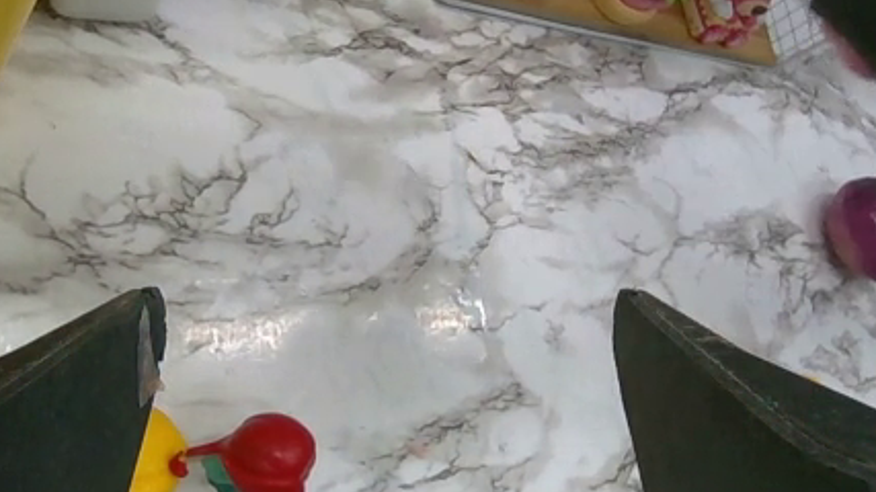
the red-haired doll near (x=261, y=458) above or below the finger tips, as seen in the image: below
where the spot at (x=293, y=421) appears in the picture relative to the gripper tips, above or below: below
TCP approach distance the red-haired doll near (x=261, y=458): 3.6 cm
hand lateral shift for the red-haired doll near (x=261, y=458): left 5.2 cm
